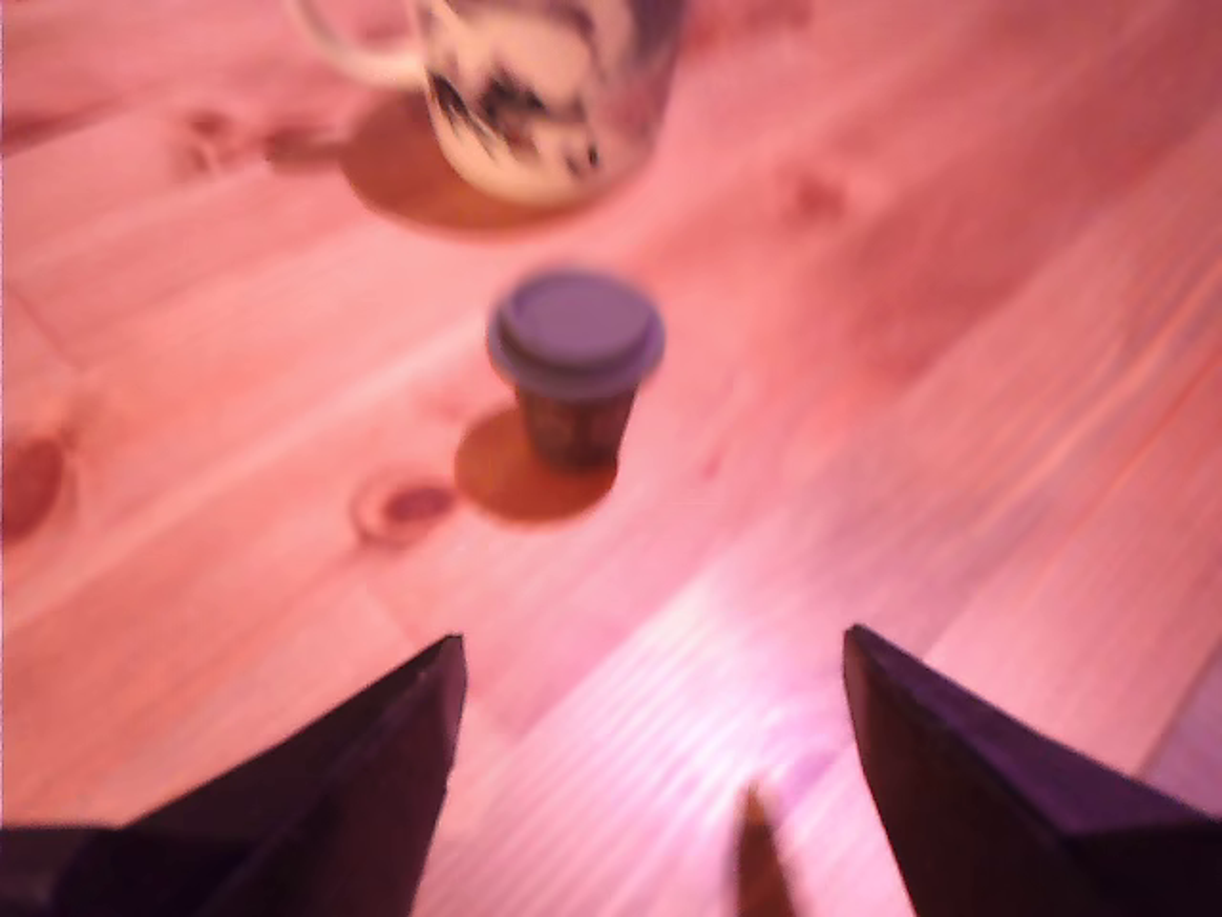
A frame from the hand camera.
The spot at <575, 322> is 41 millimeters above the table.
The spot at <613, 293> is 40 millimeters above the table.
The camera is 164 millimeters above the table.
